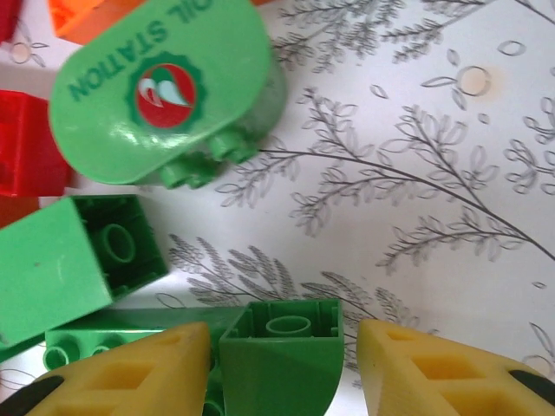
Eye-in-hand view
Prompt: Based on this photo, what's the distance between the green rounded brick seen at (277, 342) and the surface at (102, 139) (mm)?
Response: 69 mm

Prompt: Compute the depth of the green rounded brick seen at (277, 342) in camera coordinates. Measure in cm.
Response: 8.2 cm

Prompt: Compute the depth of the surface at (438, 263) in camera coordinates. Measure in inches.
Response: 4.2 in

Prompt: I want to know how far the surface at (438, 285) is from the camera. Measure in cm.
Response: 10.6 cm

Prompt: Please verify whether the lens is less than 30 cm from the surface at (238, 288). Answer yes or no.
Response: yes

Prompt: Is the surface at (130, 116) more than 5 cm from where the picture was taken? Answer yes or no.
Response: yes

